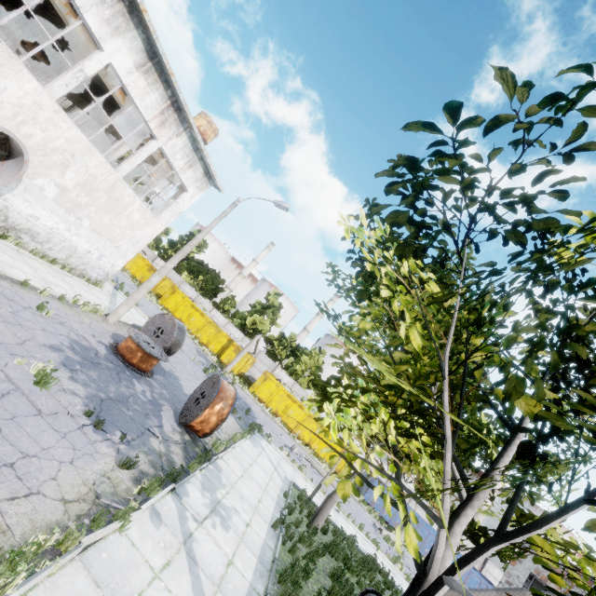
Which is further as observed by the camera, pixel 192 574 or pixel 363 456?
pixel 363 456

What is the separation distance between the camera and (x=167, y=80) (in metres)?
13.6

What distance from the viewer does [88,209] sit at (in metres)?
14.6

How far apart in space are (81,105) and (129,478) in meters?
27.9

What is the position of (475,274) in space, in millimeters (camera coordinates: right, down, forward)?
(1057, -141, 1775)

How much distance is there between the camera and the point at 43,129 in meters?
11.3

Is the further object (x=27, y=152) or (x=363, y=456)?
(x=363, y=456)

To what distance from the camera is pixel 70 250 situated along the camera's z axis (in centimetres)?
1521

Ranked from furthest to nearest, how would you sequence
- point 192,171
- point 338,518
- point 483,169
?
1. point 192,171
2. point 338,518
3. point 483,169

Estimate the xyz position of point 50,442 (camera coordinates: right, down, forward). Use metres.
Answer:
(-4.57, 2.68, 5.51)

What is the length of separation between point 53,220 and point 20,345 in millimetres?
9067

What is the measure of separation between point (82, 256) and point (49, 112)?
7.18 metres

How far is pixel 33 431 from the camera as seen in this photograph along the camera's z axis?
5414 millimetres

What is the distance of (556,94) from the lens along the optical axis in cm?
138

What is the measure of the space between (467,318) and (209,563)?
6848 millimetres

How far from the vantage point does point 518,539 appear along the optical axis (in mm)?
2758

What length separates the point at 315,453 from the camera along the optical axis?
88.2 ft

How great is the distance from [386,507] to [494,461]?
193cm

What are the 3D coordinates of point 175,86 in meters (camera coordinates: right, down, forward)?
(-5.59, -9.67, 13.60)

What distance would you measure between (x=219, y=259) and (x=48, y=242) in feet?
220

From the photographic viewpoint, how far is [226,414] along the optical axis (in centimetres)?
1038

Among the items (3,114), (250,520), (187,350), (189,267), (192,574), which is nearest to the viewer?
(192,574)
